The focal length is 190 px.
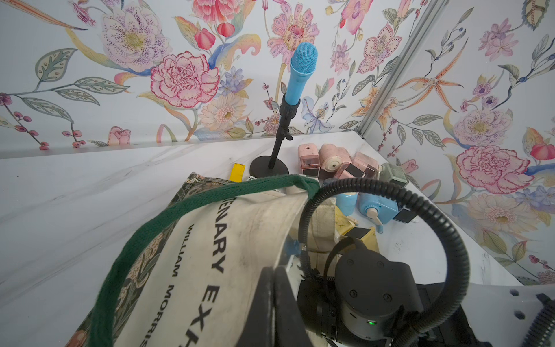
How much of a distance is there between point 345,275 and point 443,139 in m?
0.73

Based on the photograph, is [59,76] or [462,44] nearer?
[59,76]

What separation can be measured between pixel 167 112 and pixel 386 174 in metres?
0.66

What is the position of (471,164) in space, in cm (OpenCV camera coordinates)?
(61.5, -1.3, 60.7)

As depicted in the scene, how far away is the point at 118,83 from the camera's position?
0.42 m

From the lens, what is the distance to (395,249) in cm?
47.5

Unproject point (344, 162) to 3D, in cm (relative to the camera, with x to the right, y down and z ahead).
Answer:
(19.3, -1.8, 54.4)

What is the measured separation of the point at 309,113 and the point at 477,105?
0.50m

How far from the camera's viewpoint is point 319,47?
0.57 meters

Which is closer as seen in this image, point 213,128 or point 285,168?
point 285,168

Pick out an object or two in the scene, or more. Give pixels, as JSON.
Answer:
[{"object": "tote bag", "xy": [240, 228]}]

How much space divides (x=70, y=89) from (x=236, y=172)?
1.209 ft

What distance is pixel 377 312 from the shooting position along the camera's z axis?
0.15 meters

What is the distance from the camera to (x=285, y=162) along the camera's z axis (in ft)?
1.95

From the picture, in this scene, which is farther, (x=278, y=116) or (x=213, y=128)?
(x=278, y=116)

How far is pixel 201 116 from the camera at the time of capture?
54.6 centimetres

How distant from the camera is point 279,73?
56.6 cm

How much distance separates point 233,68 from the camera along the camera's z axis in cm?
50.0
